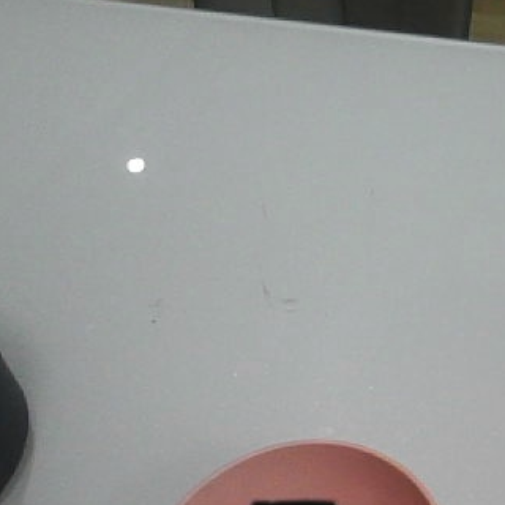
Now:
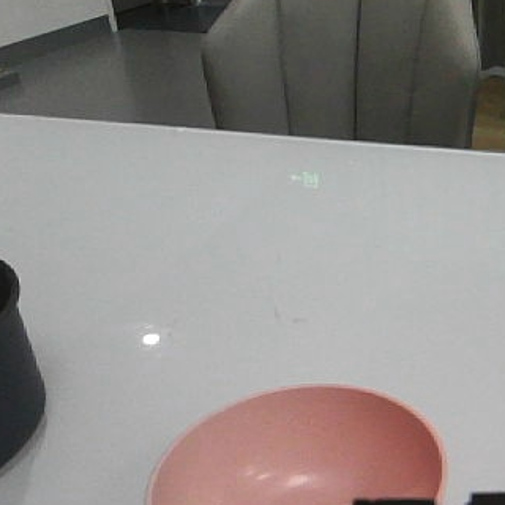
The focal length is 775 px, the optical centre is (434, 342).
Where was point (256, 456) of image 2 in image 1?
out of view
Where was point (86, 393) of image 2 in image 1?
[68, 402]
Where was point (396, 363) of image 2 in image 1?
[397, 359]
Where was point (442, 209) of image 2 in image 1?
[443, 134]
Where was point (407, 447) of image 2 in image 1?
out of view
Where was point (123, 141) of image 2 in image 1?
[80, 29]
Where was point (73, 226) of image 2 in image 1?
[34, 160]
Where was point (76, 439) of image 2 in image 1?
[64, 465]
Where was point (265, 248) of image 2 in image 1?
[249, 193]
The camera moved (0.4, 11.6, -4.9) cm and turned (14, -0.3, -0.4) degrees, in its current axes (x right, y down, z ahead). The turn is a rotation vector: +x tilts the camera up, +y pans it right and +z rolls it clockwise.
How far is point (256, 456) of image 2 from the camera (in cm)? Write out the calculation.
Same point in image 1: out of view, so can't triangulate
Depth ≈ 39.8 cm
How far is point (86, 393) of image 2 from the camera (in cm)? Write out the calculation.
Same point in image 1: (68, 402)
Lens distortion: small
With the camera's turn undone = (68, 402) rotated by (-14, 0.3, 0.4) degrees = (54, 597)
Parallax in y = 597 − 393 = 204 px
Pixels from centre = 597 − 342 = 255 px
Depth = (focal length × move down − pixels from centre × move ahead) / parallax = (775 × 11.6 − 255 × (-4.9)) / 204 = (8990 − (-1249.5)) / 204 = 10239.5 / 204 = 50.2 cm
